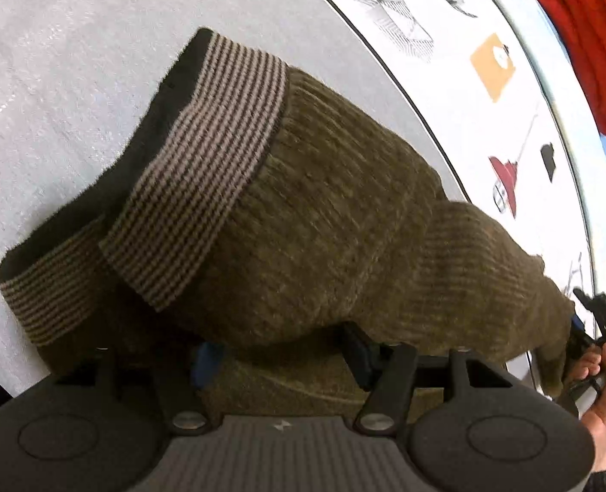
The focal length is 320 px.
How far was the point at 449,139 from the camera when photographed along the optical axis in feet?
0.80

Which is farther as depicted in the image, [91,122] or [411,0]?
[411,0]

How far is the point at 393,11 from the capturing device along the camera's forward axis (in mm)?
214

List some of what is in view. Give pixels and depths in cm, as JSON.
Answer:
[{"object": "pale cloth", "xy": [36, 92], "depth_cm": 11.6}]

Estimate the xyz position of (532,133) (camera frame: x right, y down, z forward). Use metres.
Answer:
(0.308, -0.150, 0.324)

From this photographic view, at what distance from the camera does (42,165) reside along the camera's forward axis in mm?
124

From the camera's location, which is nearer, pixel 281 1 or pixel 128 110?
pixel 128 110

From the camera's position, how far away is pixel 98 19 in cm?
12.5

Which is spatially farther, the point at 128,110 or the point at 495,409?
the point at 128,110

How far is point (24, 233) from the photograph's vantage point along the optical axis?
122 mm

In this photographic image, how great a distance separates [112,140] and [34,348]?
12.8cm

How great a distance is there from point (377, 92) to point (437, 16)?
0.15m

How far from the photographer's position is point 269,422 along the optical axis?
0.06 m

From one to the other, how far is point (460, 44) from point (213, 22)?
0.25 metres

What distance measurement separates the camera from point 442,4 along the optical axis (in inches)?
9.52

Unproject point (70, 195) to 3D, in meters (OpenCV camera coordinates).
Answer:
(-0.121, -0.027, 0.133)

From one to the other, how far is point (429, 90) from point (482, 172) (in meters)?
0.10

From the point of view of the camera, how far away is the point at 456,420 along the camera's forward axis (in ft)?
0.19
